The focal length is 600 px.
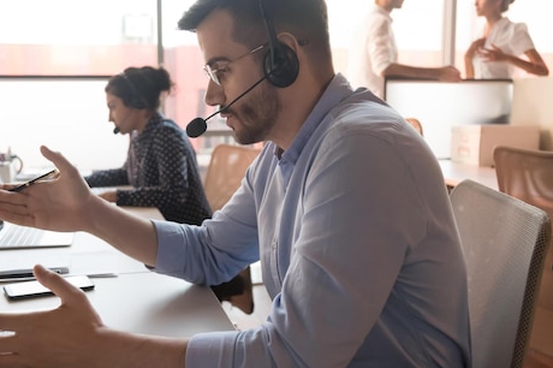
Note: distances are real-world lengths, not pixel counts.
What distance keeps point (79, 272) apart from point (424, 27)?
377cm

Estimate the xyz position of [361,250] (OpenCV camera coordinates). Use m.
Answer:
(0.10, 0.08, 0.74)

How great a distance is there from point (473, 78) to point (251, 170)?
251 cm

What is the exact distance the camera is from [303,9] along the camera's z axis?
101 cm

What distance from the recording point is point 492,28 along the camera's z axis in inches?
147

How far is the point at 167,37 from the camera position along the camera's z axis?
389 cm

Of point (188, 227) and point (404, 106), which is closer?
point (188, 227)

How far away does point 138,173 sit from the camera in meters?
2.45

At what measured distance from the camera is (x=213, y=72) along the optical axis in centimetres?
105

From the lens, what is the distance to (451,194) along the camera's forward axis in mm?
1134

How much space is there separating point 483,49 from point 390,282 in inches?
123

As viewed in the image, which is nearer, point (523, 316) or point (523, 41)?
point (523, 316)

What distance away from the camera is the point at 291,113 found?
1.02 m

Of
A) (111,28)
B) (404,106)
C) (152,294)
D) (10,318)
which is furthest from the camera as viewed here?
(111,28)

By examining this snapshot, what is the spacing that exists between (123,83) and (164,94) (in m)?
0.20

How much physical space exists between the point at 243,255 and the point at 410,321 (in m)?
0.48

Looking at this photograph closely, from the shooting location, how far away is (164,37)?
388cm

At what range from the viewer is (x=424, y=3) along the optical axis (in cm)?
440

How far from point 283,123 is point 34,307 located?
54cm

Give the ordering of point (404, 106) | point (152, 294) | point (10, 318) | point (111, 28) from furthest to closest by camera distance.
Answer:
point (111, 28)
point (404, 106)
point (152, 294)
point (10, 318)

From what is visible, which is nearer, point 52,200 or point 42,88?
point 52,200

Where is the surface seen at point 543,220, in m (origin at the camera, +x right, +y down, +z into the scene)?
(0.36, 0.05, 0.82)

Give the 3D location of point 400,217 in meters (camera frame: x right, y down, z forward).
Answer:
(0.16, 0.04, 0.77)
